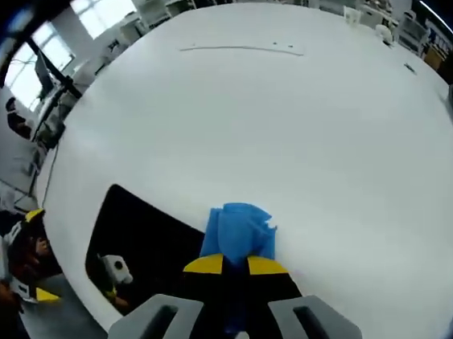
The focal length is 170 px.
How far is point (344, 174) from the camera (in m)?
0.153
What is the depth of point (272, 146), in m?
0.180
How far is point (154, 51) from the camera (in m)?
0.373
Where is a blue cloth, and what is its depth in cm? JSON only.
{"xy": [237, 234], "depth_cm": 10.8}
